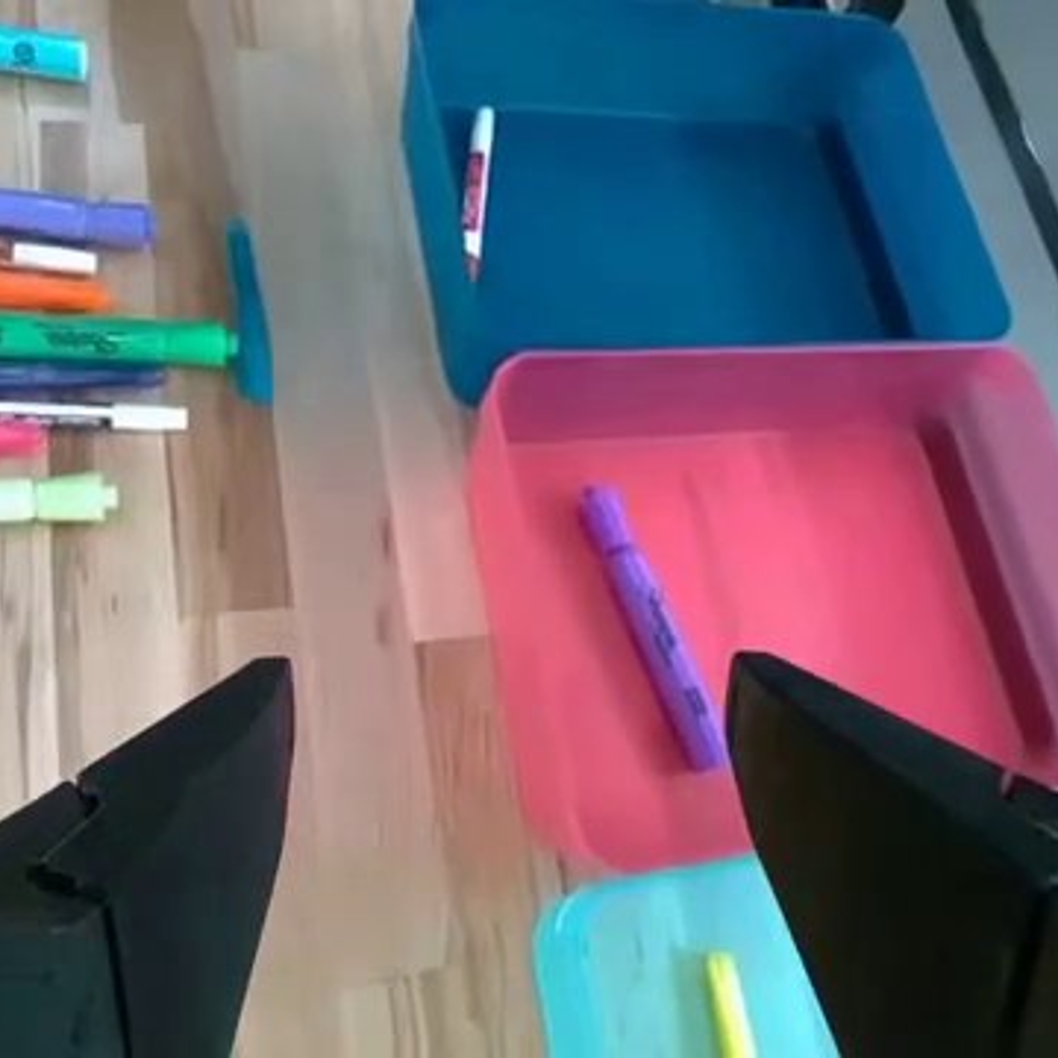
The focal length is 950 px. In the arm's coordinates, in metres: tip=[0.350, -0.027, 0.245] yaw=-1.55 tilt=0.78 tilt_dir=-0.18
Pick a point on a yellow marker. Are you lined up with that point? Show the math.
Yellow marker: at (727, 1009)
Going straight down, the gripper lands at: (331, 851)
Offset right in the image: about 0.148 m
Offset up in the image: about -0.054 m
Image right, in the arm's axes = (cos(yaw), sin(yaw)) = (cos(-1.55), sin(-1.55)) = (0.021, -1.000)
Image up, in the arm's axes = (-sin(yaw), cos(yaw)) = (1.000, 0.021)
Move = offset right * image right + offset up * image up = 0.148 * (0.021, -1.000) + (-0.054) * (1.000, 0.021) = (-0.051, -0.149) m
Target = tip + move = (0.350, -0.027) + (-0.051, -0.149) = (0.299, -0.176) m
Length of the move = sqrt((-0.051)^2 + (-0.149)^2) = 0.157 m
Lined up (within 0.02 m)? 0.157 >= 0.02, so no
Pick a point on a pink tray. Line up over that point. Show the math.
Pink tray: at (827, 559)
Going straight down, the gripper lands at: (331, 851)
Offset right in the image: about 0.221 m
Offset up in the image: about 0.129 m
Image right, in the arm's axes = (cos(yaw), sin(yaw)) = (cos(-1.55), sin(-1.55)) = (0.021, -1.000)
Image up, in the arm's axes = (-sin(yaw), cos(yaw)) = (1.000, 0.021)
Move = offset right * image right + offset up * image up = 0.221 * (0.021, -1.000) + 0.129 * (1.000, 0.021) = (0.134, -0.218) m
Target = tip + move = (0.350, -0.027) + (0.134, -0.218) = (0.484, -0.245) m
Length of the move = sqrt(0.134^2 + (-0.218)^2) = 0.256 m
Lined up before moving (within 0.02 m)? 0.256 >= 0.02, so no
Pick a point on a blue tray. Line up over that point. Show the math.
Blue tray: at (680, 221)
Going straight down, the gripper lands at: (331, 851)
Offset right in the image: about 0.163 m
Offset up in the image: about 0.305 m
Image right, in the arm's axes = (cos(yaw), sin(yaw)) = (cos(-1.55), sin(-1.55)) = (0.021, -1.000)
Image up, in the arm's axes = (-sin(yaw), cos(yaw)) = (1.000, 0.021)
Move = offset right * image right + offset up * image up = 0.163 * (0.021, -1.000) + 0.305 * (1.000, 0.021) = (0.308, -0.157) m
Target = tip + move = (0.350, -0.027) + (0.308, -0.157) = (0.658, -0.184) m
Length of the move = sqrt(0.308^2 + (-0.157)^2) = 0.346 m
Lined up before moving (within 0.02 m)? 0.346 >= 0.02, so no
